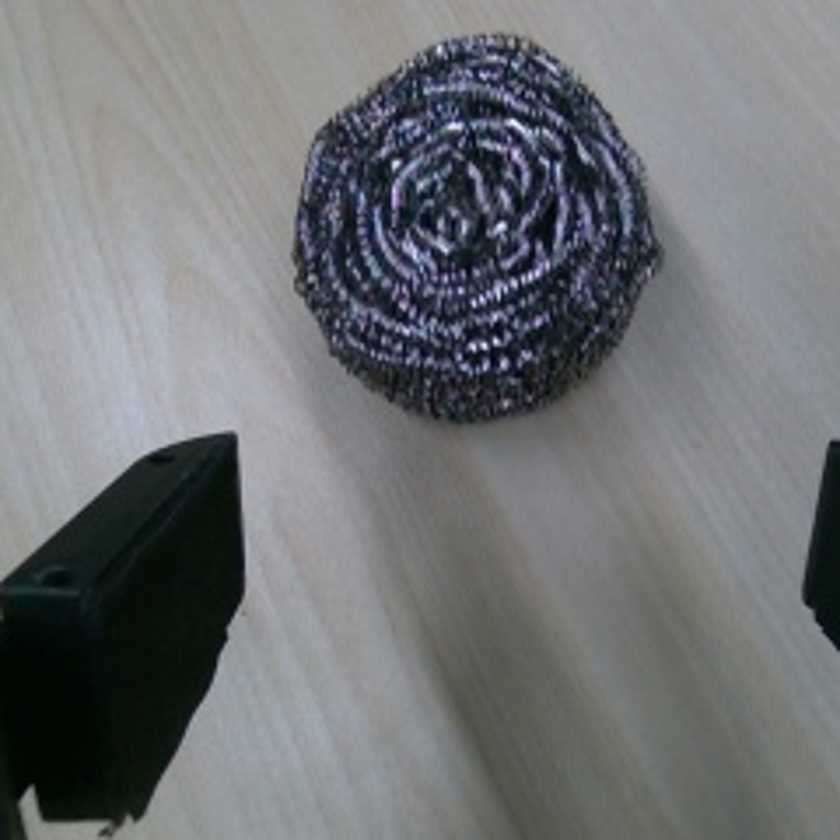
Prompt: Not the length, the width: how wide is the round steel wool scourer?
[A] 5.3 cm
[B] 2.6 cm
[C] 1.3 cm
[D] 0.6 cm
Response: A

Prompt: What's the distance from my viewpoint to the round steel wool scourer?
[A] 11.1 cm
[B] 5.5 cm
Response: A

